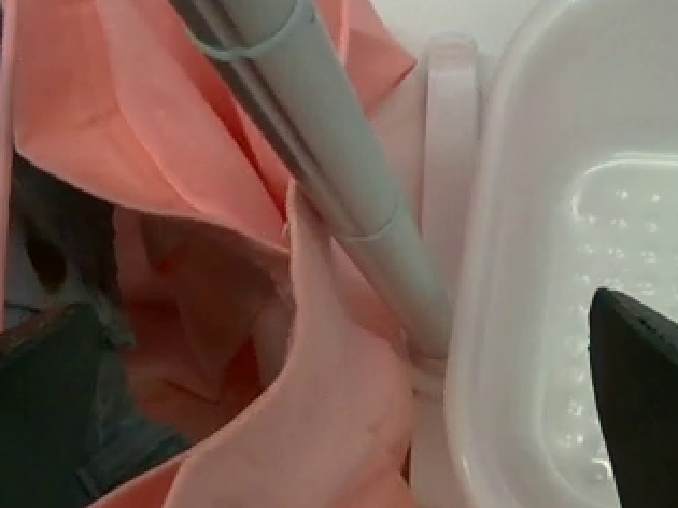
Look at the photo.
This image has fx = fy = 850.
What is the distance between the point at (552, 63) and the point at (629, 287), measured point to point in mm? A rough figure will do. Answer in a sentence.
The segment joining the point at (552, 63) and the point at (629, 287) has a length of 144 mm.
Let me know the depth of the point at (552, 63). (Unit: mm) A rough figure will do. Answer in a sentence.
From the viewpoint of this photo, the point at (552, 63) is 405 mm away.
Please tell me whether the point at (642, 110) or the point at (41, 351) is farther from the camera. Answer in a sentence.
Of the point at (642, 110) and the point at (41, 351), the one sitting further away is the point at (642, 110).
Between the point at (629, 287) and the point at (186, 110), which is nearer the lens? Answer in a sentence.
Looking at the point at (186, 110) and the point at (629, 287), what sits nearer the lens is the point at (186, 110).
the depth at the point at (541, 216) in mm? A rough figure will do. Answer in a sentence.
The camera sees the point at (541, 216) at a depth of 489 mm.
